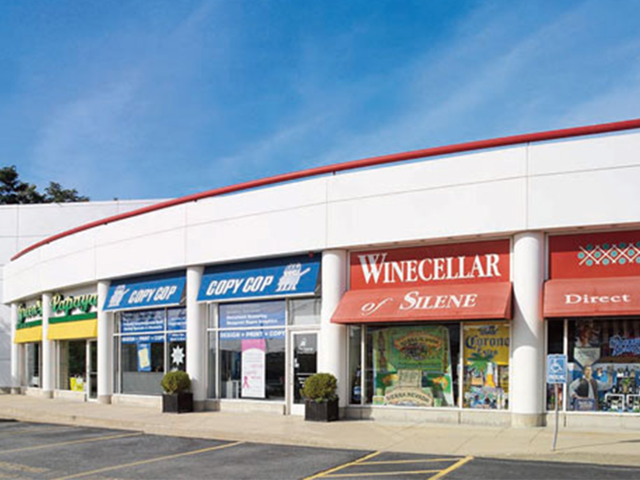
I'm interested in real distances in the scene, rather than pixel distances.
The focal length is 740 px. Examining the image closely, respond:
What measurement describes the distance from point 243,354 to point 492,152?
9.10 m

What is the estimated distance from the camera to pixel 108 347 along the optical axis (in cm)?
2568

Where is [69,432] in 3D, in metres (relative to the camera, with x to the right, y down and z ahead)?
(-6.30, 4.83, 18.59)

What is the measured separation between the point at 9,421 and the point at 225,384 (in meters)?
6.96

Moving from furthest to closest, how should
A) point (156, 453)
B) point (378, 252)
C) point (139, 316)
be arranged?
point (139, 316) > point (378, 252) > point (156, 453)

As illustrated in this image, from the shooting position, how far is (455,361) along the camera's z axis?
1726 centimetres

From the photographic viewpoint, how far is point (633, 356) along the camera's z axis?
15.5 meters

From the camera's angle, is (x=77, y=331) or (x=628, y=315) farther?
(x=77, y=331)

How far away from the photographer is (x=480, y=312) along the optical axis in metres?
16.0

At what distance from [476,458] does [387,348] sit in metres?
5.83

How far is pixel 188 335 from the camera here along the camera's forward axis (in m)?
22.0

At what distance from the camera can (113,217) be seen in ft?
83.6

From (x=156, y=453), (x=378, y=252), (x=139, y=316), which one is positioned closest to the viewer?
(x=156, y=453)

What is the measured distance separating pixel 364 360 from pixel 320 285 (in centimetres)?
226

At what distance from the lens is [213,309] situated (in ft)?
72.1

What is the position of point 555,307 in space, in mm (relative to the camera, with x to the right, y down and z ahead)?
(4889, 1402, 15451)

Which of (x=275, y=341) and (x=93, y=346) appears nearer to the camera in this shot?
(x=275, y=341)

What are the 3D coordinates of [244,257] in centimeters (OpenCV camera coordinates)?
(-211, 49, 2072)

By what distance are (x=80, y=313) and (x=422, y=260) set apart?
1541cm

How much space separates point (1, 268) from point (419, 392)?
27720 mm

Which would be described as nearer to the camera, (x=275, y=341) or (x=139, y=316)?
(x=275, y=341)

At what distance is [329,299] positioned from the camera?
61.8 feet

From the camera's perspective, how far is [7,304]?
1462 inches
